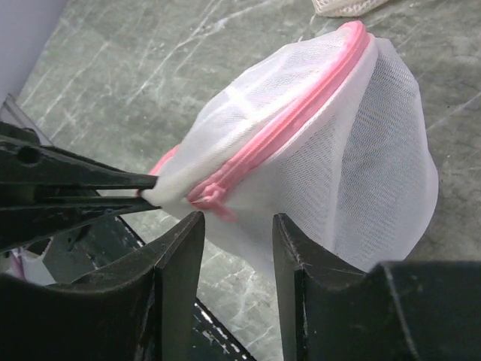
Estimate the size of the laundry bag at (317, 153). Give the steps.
Real size ≈ 13.1 cm
Edge pixels: (249, 261), (390, 42)
Size in pixels = √((390 − 249)² + (261 − 42)²) = 260 px
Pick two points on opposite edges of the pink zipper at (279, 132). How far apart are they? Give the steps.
Real size ≈ 10.6 cm
Edge pixels: (209, 209), (368, 35)
Size in pixels = √((368 − 209)² + (209 − 35)²) = 236 px
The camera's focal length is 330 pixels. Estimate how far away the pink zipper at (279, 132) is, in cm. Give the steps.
Distance = focal length × real size ÷ size in pixels = 330 × 10.6 ÷ 236 = 14.8 cm
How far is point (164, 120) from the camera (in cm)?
39.7
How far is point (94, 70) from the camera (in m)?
0.50
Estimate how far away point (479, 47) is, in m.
0.24
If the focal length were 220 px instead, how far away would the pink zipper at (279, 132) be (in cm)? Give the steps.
Distance = focal length × real size ÷ size in pixels = 220 × 10.6 ÷ 236 = 9.9 cm
